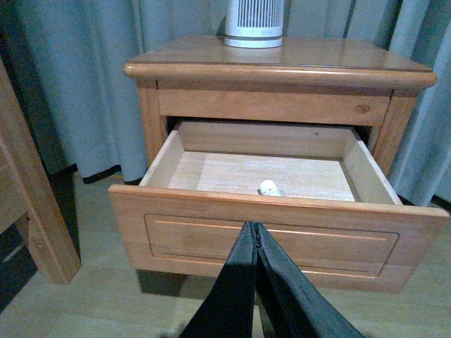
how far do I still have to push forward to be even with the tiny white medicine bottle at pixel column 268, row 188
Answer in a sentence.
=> Looking down the gripper's axis, the fingertips are behind the tiny white medicine bottle at pixel column 268, row 188 by 0.324 metres.
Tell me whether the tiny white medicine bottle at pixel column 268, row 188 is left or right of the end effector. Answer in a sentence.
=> In the photo, the tiny white medicine bottle at pixel column 268, row 188 is found to the right of the gripper.
